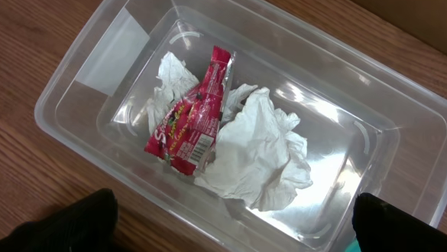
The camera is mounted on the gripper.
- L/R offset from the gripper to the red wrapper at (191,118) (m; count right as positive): -0.047
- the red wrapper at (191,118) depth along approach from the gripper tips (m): 0.167
